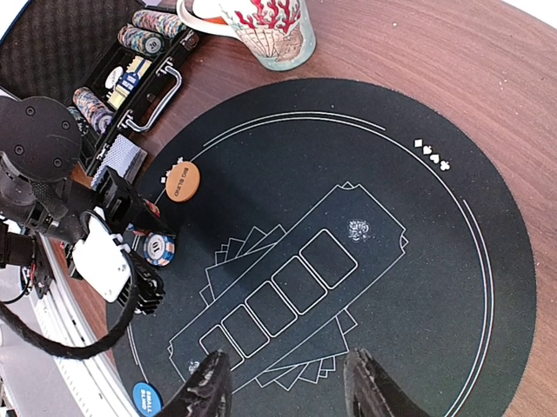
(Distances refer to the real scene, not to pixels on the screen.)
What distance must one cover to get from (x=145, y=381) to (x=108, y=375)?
0.271 feet

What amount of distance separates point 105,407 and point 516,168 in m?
0.58

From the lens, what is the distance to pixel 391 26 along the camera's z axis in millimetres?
289

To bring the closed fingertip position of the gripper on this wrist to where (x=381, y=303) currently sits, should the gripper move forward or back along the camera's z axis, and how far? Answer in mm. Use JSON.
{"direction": "forward", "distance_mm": 138}

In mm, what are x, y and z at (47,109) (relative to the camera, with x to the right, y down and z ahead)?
(-151, -63, 141)

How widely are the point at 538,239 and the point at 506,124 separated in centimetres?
11.3

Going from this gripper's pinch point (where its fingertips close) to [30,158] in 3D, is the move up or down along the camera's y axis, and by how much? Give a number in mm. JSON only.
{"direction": "up", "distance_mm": 84}

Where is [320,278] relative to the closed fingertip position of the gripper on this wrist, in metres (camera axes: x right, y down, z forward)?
(0.032, 0.009, 0.161)

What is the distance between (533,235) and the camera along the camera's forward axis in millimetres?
195

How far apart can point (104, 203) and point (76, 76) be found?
405mm

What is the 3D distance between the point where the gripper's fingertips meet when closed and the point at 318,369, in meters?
0.17

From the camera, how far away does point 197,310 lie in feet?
0.94

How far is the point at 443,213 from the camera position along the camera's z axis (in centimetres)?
22.8

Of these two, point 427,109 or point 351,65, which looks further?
point 351,65

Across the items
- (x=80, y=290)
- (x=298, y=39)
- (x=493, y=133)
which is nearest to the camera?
(x=493, y=133)

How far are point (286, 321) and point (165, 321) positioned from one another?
14.4 cm

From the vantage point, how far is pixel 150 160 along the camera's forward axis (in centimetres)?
36.4

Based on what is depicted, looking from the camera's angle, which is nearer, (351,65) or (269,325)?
(269,325)

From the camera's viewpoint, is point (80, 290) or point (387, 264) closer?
point (387, 264)

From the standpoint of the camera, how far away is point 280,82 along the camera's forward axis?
1.040 feet

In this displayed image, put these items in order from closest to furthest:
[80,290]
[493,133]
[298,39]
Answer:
[493,133]
[298,39]
[80,290]

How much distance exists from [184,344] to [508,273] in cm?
32.2

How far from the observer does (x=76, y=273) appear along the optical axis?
22.0cm

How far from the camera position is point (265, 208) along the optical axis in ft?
0.94

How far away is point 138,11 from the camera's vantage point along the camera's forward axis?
42.4 cm

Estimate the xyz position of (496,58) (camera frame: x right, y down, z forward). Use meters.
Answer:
(0.234, -0.162, 0.237)

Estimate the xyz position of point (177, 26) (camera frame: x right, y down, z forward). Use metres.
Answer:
(-0.155, -0.263, 0.359)
